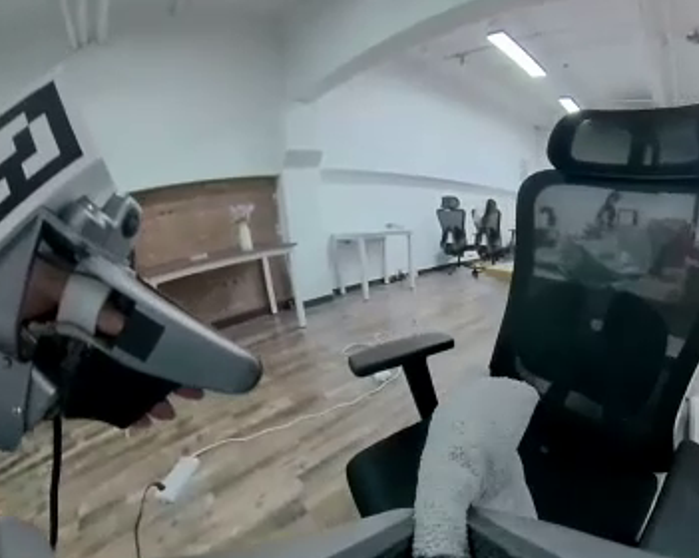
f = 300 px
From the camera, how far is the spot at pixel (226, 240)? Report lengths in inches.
122.1 in
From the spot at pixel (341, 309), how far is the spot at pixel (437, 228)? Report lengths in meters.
2.272 m
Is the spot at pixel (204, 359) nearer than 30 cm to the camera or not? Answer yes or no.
yes
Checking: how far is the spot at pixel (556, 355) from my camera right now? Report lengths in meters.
0.510 m
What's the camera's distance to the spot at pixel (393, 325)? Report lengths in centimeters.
256.1 cm
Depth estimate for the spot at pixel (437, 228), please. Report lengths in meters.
4.604 m
